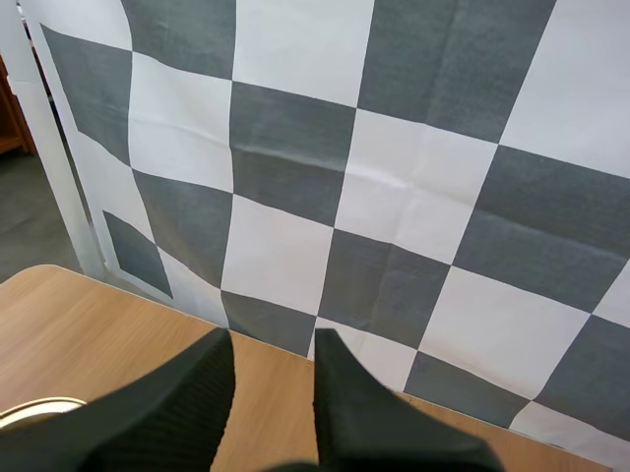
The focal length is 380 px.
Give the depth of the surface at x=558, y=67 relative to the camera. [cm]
Around 33.0cm.
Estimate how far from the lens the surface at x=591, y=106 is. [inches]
Around 13.0in.
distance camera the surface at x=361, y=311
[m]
Around 0.551m.
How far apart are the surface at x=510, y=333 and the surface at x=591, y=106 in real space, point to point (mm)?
Around 270mm.
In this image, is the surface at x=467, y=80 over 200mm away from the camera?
Yep.
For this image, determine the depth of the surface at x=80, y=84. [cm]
Around 54.1cm.
